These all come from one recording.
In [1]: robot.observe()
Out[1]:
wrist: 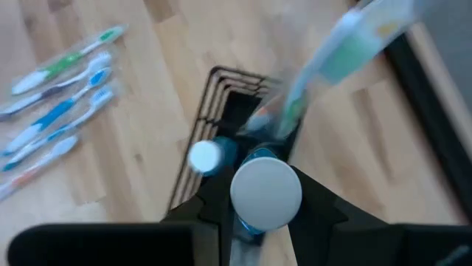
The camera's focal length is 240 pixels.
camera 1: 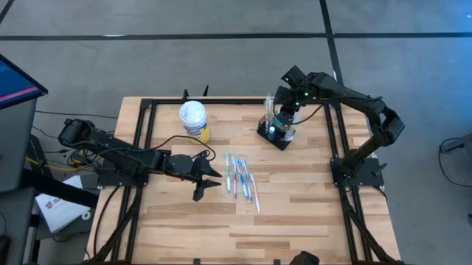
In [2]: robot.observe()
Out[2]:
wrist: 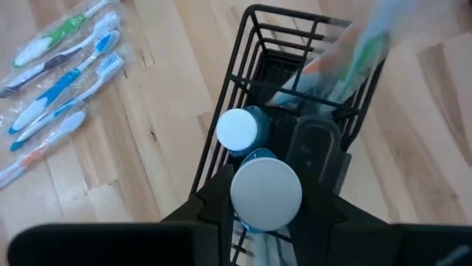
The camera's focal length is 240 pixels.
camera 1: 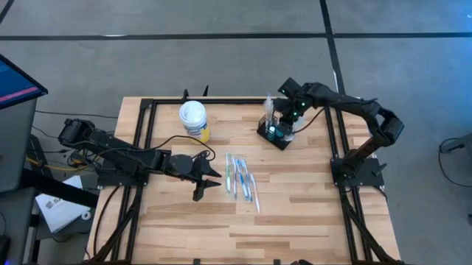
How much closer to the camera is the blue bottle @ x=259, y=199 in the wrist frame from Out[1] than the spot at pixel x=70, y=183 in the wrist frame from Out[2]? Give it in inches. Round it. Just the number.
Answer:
8
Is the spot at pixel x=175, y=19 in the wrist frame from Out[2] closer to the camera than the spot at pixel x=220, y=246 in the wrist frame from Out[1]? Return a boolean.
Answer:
false
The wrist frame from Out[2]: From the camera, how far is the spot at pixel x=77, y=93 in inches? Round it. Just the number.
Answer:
11
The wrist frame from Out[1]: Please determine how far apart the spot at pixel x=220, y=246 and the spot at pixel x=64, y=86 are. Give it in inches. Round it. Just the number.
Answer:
13
